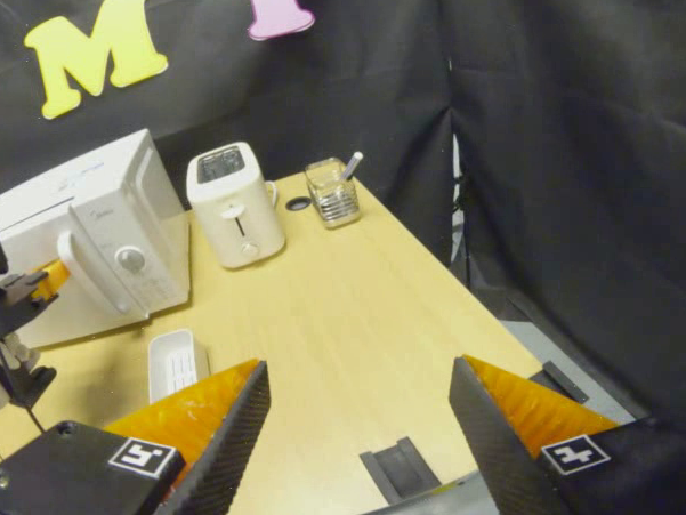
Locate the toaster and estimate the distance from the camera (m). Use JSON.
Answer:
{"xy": [233, 204], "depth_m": 0.537}

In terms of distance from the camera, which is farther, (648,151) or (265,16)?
(265,16)

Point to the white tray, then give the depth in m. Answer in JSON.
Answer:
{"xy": [176, 361], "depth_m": 0.435}

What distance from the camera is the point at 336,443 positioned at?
1.112 ft

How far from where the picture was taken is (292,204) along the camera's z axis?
74.4 cm

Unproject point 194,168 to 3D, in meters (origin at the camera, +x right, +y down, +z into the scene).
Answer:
(-0.284, -0.187, 0.629)

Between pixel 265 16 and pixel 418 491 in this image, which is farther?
pixel 265 16

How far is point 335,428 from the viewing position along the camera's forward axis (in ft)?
1.162

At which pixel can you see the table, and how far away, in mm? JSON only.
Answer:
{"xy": [341, 342], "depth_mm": 453}

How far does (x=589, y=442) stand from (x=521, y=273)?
1004 millimetres

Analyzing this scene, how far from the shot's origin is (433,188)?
1117 millimetres

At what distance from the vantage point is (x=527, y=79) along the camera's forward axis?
0.609m

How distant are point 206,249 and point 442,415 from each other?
542mm

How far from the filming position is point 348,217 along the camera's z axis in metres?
0.654

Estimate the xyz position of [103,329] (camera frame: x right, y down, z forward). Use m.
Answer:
(-0.414, 0.152, 0.518)

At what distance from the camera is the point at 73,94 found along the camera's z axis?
625 millimetres

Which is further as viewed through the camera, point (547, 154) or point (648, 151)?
point (547, 154)

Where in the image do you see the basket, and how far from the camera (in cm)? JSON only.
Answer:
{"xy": [331, 194], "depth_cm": 62.5}

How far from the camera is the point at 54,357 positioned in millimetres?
481

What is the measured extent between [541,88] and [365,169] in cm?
54.8

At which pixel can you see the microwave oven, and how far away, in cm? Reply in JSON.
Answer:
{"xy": [90, 234], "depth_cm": 41.0}

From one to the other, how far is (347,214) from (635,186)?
0.548 meters
